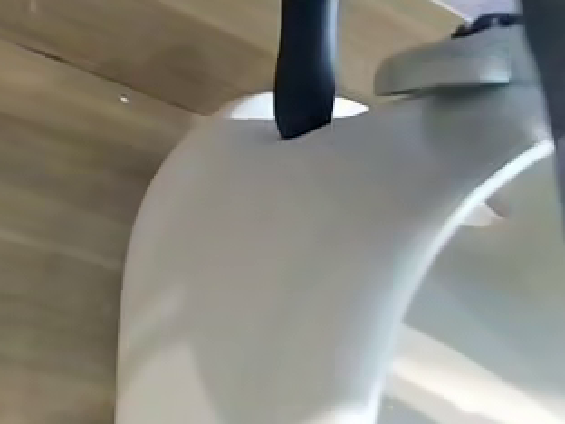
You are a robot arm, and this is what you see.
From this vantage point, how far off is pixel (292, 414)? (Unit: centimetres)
Its depth is about 9.2 centimetres.
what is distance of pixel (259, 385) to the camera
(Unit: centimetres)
Maybe 10.6 centimetres.
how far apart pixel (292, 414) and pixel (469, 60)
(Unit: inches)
It comes to 2.7 inches.
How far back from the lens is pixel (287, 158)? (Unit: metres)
0.129 metres or so.
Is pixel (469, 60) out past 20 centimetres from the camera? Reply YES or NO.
NO
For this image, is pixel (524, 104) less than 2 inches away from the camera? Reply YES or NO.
NO
